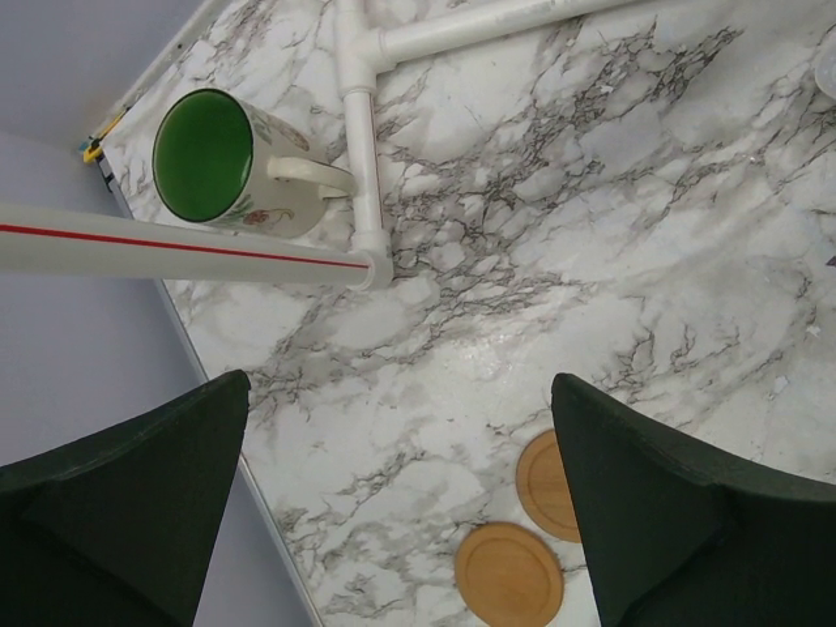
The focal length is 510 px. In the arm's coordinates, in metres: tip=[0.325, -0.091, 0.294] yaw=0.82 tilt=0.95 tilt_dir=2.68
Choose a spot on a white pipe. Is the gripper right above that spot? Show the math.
White pipe: pixel (42, 241)
Going straight down, the gripper lands at: (543, 348)
Gap right in the picture ≈ -0.126 m
Gap up in the picture ≈ 0.047 m
Picture right, in the arm's axes = (cos(yaw), sin(yaw)) = (cos(0.82), sin(0.82)) = (0.682, 0.731)
Picture up, in the arm's axes = (-sin(yaw), cos(yaw)) = (-0.731, 0.682)
Move = gap right * picture right + gap up * picture up = -0.126 * (0.682, 0.731) + 0.047 * (-0.731, 0.682) = (-0.120, -0.060) m
Goal = tip + move = (0.325, -0.091) + (-0.120, -0.060) = (0.205, -0.151) m
Distance to move = sqrt((-0.120)^2 + (-0.060)^2) = 0.134 m
Lined up (within 0.02 m)? 0.134 >= 0.02, so no
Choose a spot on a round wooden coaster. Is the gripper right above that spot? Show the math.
Round wooden coaster: pixel (510, 575)
Going straight down, the gripper lands at: (543, 348)
Gap right in the picture ≈ -0.028 m
Gap up in the picture ≈ -0.187 m
Picture right, in the arm's axes = (cos(yaw), sin(yaw)) = (cos(0.82), sin(0.82)) = (0.682, 0.731)
Picture up, in the arm's axes = (-sin(yaw), cos(yaw)) = (-0.731, 0.682)
Move = gap right * picture right + gap up * picture up = -0.028 * (0.682, 0.731) + (-0.187) * (-0.731, 0.682) = (0.118, -0.148) m
Goal = tip + move = (0.325, -0.091) + (0.118, -0.148) = (0.443, -0.239) m
Distance to move = sqrt(0.118^2 + (-0.148)^2) = 0.189 m
Lined up (within 0.02 m)? 0.189 >= 0.02, so no
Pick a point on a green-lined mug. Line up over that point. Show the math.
Green-lined mug: pixel (251, 163)
Going straight down, the gripper lands at: (543, 348)
Gap right in the picture ≈ -0.192 m
Gap up in the picture ≈ 0.137 m
Picture right, in the arm's axes = (cos(yaw), sin(yaw)) = (cos(0.82), sin(0.82)) = (0.682, 0.731)
Picture up, in the arm's axes = (-sin(yaw), cos(yaw)) = (-0.731, 0.682)
Move = gap right * picture right + gap up * picture up = -0.192 * (0.682, 0.731) + 0.137 * (-0.731, 0.682) = (-0.231, -0.047) m
Goal = tip + move = (0.325, -0.091) + (-0.231, -0.047) = (0.094, -0.138) m
Distance to move = sqrt((-0.231)^2 + (-0.047)^2) = 0.236 m
Lined up to begin with (within 0.02 m)? 0.236 >= 0.02, so no
